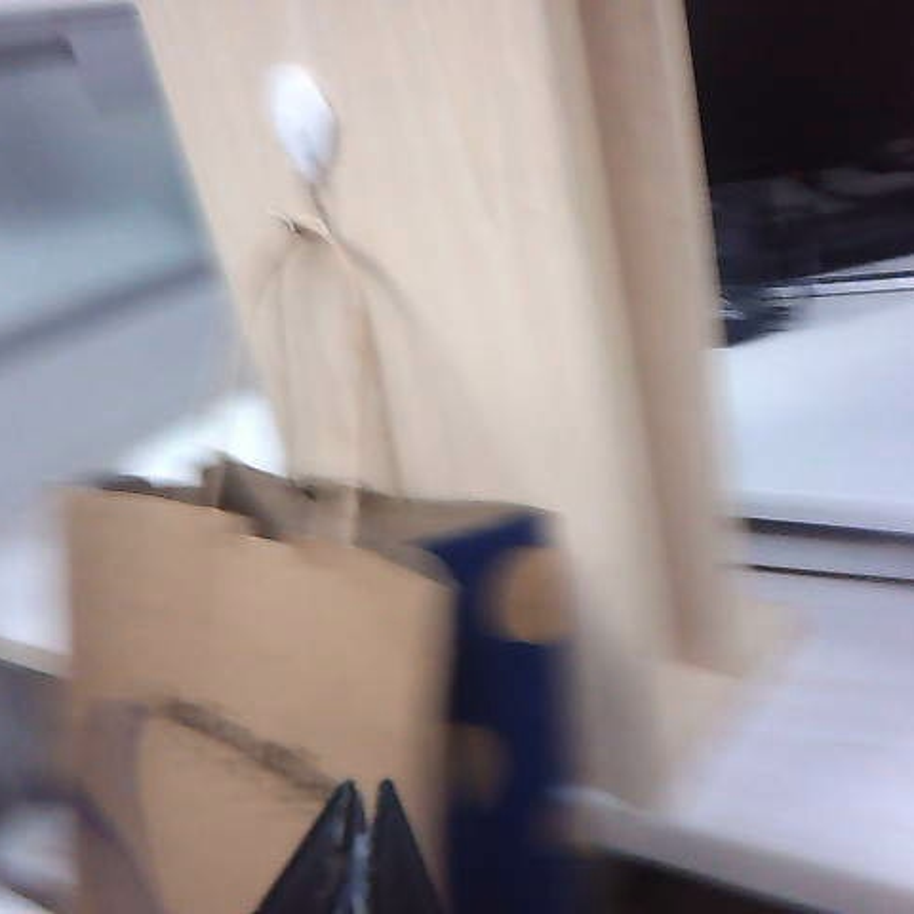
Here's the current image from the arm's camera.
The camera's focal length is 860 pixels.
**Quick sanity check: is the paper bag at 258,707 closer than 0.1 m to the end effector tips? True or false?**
False

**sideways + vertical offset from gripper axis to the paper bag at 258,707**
Left 0.061 m / down 0.153 m

